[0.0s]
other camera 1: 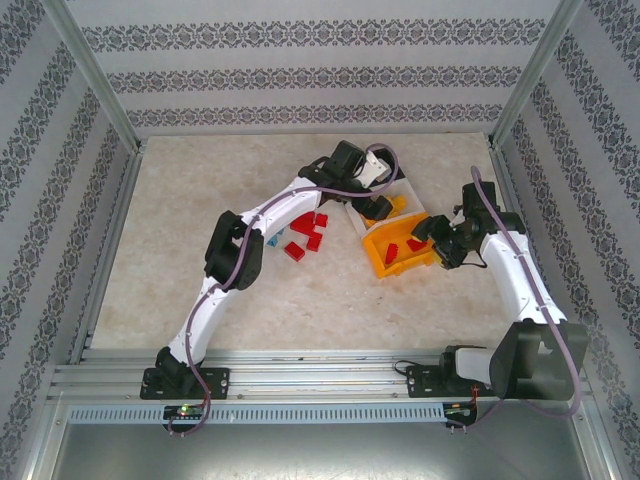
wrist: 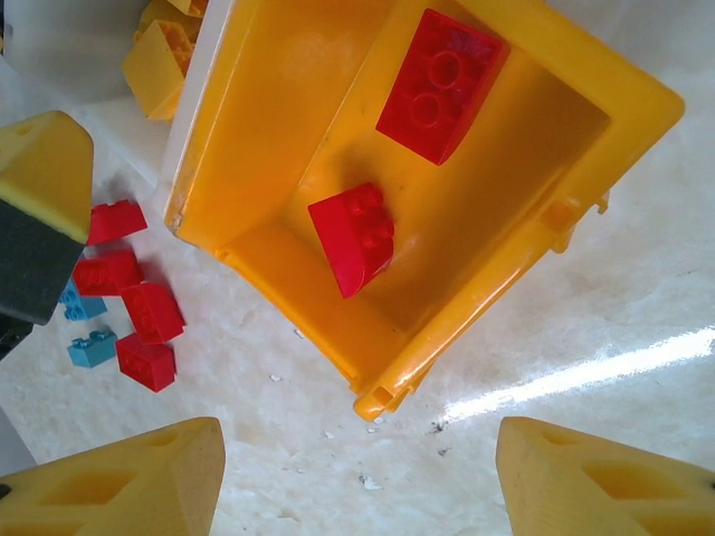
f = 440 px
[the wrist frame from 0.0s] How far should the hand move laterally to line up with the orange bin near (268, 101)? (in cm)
3.4 cm left
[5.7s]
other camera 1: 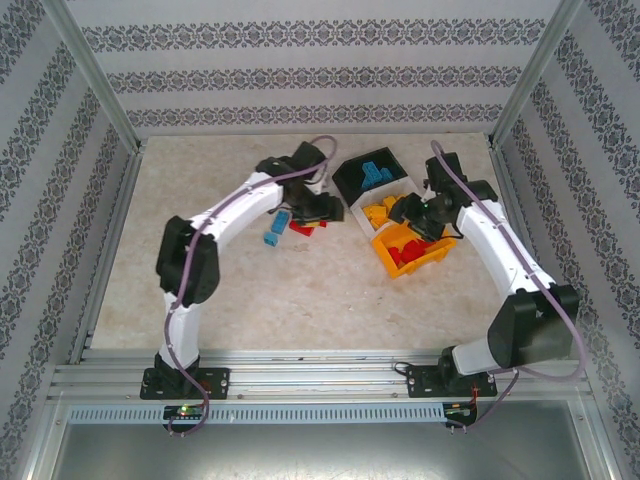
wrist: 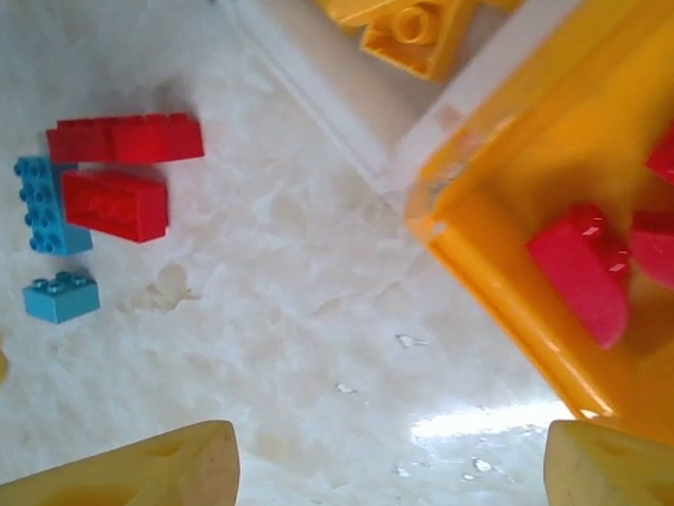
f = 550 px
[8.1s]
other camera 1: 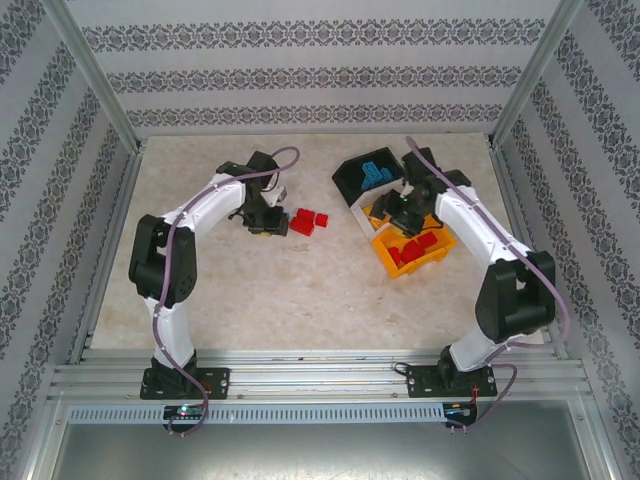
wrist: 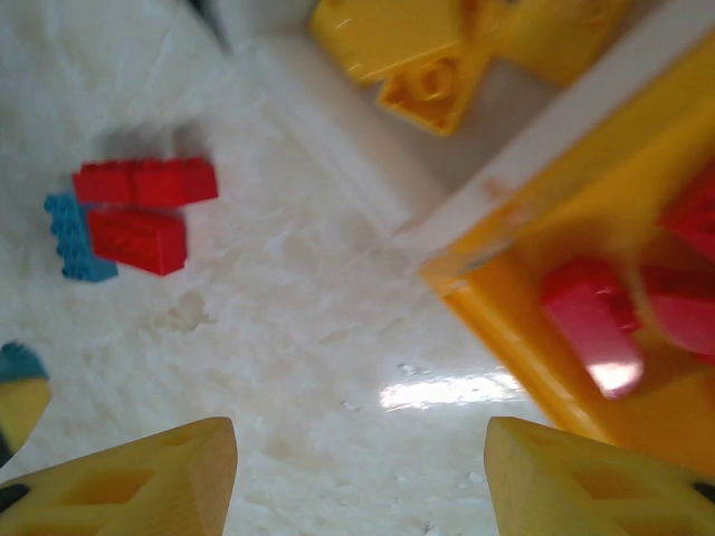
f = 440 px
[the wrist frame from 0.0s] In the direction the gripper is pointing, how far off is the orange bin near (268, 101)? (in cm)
About 10.9 cm
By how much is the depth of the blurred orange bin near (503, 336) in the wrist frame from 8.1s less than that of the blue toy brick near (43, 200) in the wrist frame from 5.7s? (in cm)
16.8 cm
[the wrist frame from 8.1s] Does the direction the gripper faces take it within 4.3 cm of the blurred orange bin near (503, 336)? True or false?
False
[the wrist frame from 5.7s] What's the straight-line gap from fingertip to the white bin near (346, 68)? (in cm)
About 16.5 cm
